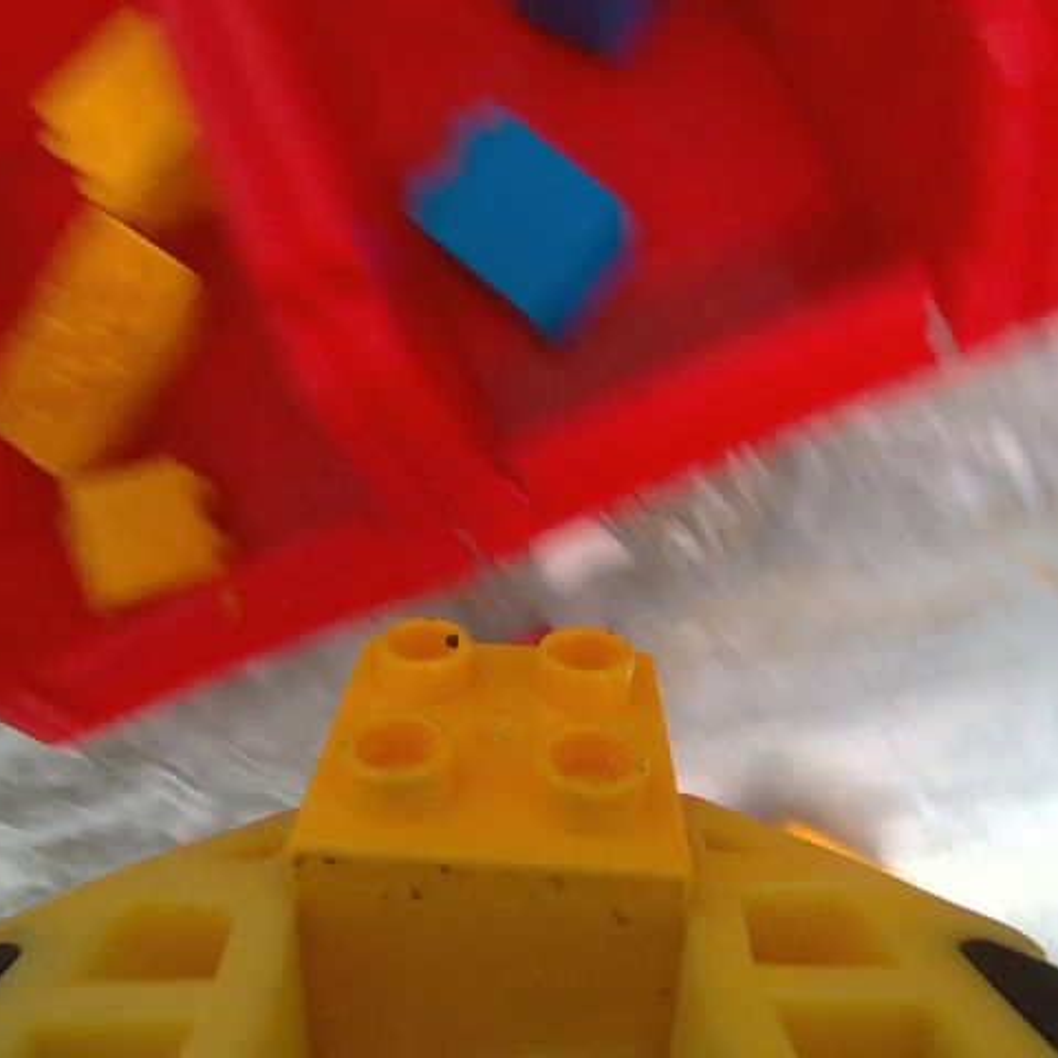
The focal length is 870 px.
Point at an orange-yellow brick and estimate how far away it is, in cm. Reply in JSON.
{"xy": [490, 847], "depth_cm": 6.3}
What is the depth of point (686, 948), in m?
0.065
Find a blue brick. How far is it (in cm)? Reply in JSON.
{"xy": [514, 208], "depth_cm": 18.9}
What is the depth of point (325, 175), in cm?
15.2
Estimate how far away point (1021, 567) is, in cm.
20.1
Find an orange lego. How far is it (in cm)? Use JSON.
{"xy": [102, 336], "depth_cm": 22.0}
